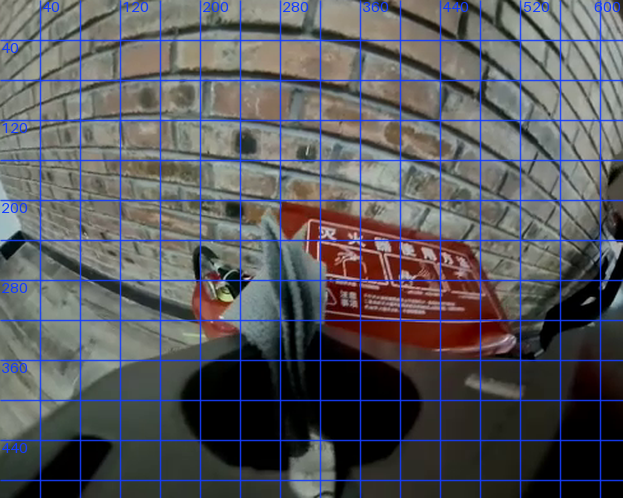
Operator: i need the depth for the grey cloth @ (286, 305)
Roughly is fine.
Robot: 9 cm.
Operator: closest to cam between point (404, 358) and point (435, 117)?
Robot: Point (404, 358).
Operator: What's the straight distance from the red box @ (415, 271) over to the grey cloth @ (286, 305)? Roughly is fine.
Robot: 21 cm.
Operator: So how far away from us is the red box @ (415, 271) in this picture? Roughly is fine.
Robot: 24 cm.
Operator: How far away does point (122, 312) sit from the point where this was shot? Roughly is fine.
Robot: 51 cm.
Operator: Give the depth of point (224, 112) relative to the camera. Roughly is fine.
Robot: 20 cm.
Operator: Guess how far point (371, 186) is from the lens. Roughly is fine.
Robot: 28 cm.
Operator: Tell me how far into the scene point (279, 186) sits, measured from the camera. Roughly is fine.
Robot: 28 cm.
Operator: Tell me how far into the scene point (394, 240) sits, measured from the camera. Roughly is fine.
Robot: 27 cm.
